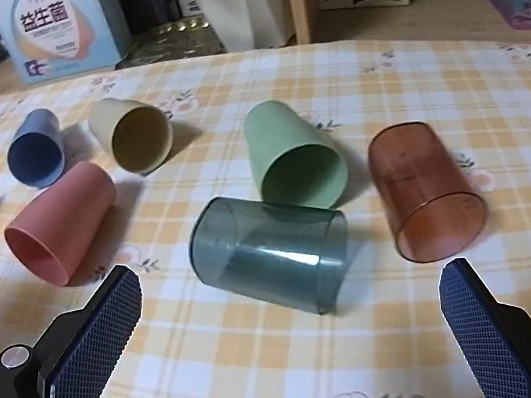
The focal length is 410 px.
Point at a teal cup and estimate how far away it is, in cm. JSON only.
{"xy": [277, 254], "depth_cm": 24.0}
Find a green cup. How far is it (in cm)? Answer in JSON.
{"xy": [280, 149], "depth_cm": 29.8}
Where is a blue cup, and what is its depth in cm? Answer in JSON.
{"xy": [36, 151], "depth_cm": 43.2}
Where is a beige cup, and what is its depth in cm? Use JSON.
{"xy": [132, 131], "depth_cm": 41.3}
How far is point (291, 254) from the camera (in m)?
0.236
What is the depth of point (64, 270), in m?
0.289
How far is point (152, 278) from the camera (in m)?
0.311
